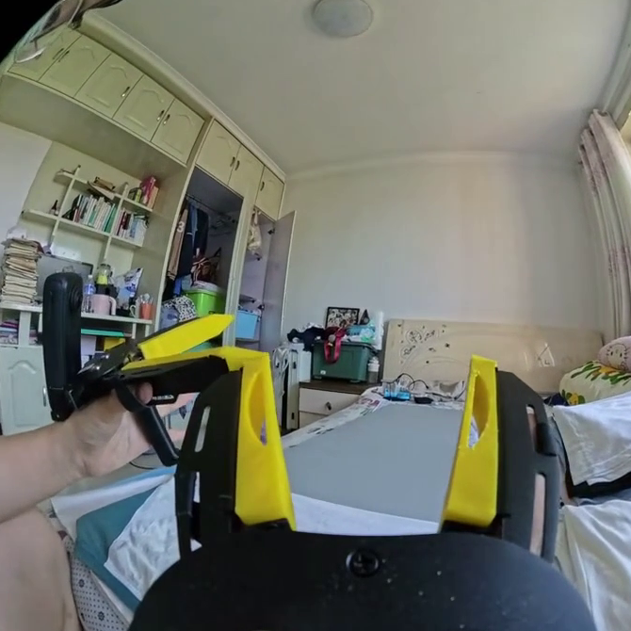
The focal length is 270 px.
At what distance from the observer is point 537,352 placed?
2173mm

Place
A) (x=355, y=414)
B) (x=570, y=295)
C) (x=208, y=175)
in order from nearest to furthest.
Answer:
(x=355, y=414) < (x=570, y=295) < (x=208, y=175)

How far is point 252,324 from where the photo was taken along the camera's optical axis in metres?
3.657

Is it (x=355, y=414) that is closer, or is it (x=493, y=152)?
(x=355, y=414)

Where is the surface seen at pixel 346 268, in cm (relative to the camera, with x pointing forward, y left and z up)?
(338.8, -37.6, 60.1)

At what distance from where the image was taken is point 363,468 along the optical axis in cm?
66.1

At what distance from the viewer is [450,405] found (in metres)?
1.827

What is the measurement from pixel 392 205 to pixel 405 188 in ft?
1.024

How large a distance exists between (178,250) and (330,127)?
239.0cm

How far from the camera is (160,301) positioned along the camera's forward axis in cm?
243.6

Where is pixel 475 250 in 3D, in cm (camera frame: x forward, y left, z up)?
(270.9, -181.2, 83.3)

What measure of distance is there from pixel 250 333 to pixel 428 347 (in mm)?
2326

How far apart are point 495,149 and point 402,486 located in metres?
4.029

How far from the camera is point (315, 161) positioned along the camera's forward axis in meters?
3.789

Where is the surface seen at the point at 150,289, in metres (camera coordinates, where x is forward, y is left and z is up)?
(2.502, 1.686, 0.309)

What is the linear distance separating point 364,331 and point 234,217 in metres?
2.406

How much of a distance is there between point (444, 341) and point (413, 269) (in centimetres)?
93.5

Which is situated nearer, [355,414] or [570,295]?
[355,414]

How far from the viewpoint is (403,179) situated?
3.266 m

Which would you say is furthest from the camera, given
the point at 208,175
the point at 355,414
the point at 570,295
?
the point at 208,175

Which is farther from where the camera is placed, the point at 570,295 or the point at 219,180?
the point at 219,180

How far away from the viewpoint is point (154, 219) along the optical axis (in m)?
2.741

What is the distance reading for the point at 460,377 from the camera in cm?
240.5
